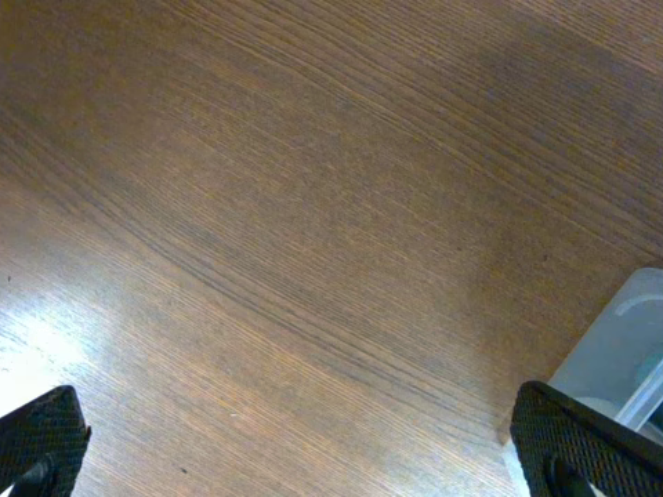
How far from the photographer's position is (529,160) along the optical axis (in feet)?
1.003

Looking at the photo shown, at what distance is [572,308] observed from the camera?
31.2 cm

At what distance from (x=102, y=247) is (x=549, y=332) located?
331mm

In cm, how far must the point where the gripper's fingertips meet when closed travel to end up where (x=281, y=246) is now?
23.4

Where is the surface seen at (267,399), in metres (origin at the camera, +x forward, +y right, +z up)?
(0.336, -0.049, -0.114)

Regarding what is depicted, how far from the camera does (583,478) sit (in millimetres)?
77

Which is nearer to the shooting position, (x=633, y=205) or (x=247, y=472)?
(x=633, y=205)

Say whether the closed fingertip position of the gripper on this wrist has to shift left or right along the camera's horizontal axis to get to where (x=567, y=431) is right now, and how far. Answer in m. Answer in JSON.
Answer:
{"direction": "right", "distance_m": 0.048}

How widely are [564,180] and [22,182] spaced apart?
398mm

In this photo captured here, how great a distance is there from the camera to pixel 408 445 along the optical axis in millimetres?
331

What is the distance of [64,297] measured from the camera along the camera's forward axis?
342 millimetres

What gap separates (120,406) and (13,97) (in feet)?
0.842

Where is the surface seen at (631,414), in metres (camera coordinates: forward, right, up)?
(0.214, 0.139, -0.077)

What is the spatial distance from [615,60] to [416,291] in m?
0.196

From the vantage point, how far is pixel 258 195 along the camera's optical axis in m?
0.322

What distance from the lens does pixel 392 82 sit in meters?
0.308

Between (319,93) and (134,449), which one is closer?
(319,93)

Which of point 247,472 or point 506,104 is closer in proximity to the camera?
point 506,104

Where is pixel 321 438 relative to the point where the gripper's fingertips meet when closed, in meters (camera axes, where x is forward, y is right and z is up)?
(0.241, -0.001, -0.109)

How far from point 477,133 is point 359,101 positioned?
0.082m

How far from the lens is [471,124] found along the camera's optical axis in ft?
1.006

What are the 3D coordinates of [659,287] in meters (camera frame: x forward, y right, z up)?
(0.281, 0.198, -0.024)

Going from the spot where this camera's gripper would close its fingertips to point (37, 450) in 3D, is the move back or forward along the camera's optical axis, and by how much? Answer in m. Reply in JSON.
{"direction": "back", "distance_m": 0.019}

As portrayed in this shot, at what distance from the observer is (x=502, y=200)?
12.18 inches

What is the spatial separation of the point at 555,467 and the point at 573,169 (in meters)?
0.266
